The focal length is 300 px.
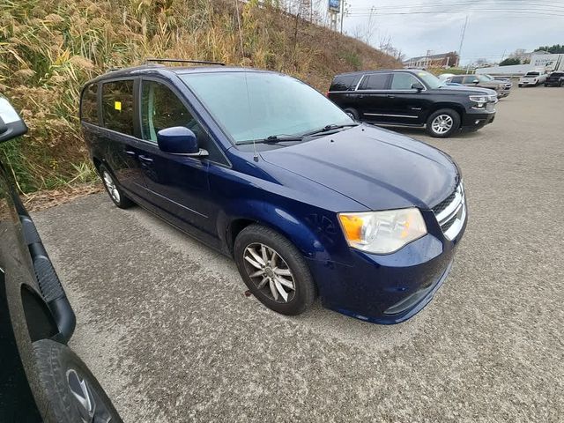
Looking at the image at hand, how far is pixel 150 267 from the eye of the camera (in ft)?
8.63

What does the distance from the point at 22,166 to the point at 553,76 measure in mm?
37274

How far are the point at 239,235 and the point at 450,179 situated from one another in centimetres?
145

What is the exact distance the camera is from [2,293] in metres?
0.88

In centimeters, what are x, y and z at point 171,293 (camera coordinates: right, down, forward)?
(-87, 64, 232)

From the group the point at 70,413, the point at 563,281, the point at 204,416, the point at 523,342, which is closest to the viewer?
the point at 70,413

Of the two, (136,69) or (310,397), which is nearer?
(310,397)

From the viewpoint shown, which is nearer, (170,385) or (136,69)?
(170,385)

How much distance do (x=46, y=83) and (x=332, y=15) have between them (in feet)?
50.2

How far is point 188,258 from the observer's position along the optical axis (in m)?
2.72

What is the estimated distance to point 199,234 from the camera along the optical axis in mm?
2438

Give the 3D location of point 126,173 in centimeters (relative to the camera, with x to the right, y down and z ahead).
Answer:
(-161, -40, 306)

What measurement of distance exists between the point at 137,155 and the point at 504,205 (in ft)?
13.4

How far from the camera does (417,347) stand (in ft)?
5.90

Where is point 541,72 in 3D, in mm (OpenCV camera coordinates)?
(25858, -13829, 29500)

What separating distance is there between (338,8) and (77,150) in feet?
49.6

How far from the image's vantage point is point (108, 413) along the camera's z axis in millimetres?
1171

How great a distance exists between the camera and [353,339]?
1860mm

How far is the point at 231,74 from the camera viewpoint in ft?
8.21

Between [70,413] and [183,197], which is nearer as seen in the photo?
[70,413]

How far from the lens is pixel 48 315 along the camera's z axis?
1207mm

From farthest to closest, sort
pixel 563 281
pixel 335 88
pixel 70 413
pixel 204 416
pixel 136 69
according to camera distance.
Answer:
pixel 335 88, pixel 136 69, pixel 563 281, pixel 204 416, pixel 70 413

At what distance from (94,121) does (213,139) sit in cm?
224
